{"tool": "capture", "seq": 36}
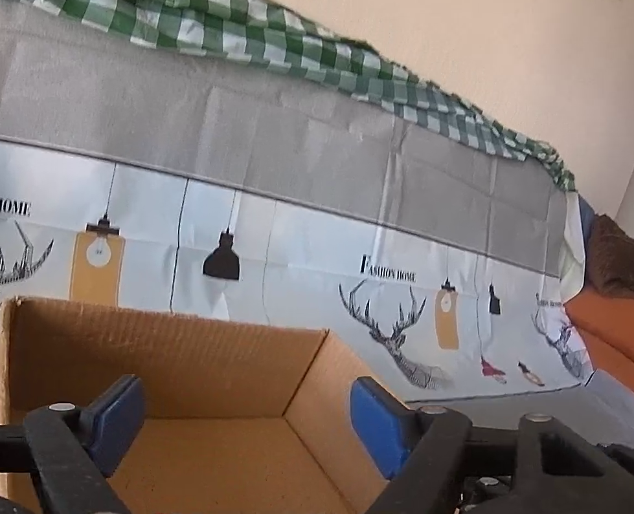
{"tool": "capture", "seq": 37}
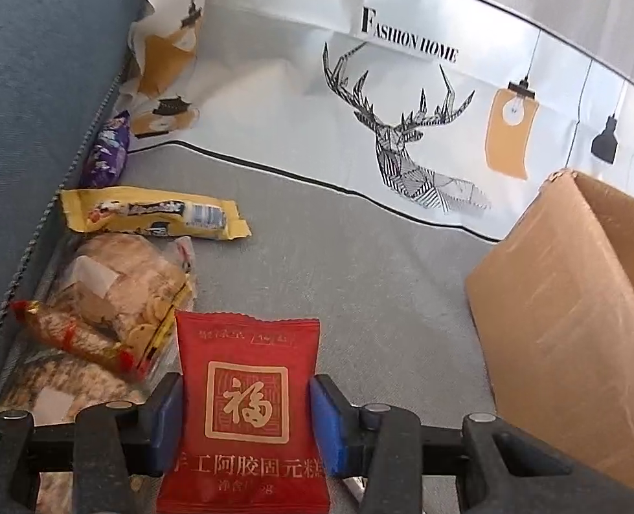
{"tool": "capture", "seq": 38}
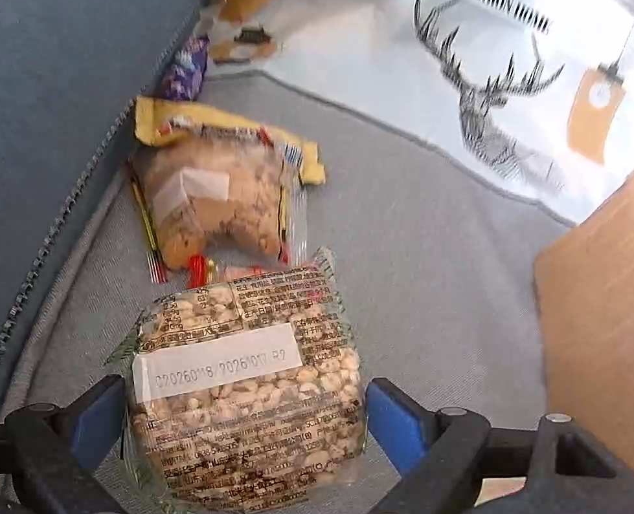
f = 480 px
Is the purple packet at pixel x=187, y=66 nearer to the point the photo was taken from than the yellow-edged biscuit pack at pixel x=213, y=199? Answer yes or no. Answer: No
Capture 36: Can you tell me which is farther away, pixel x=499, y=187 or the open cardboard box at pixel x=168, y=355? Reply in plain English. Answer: Looks like pixel x=499, y=187.
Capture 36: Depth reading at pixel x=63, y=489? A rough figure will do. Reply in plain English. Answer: 6cm.
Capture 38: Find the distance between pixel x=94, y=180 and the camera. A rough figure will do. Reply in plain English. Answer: It's 23cm away.
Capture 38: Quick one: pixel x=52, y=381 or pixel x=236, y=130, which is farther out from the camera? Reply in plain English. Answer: It would be pixel x=236, y=130.
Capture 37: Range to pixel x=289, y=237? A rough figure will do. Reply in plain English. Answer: The camera is 34cm from pixel x=289, y=237.
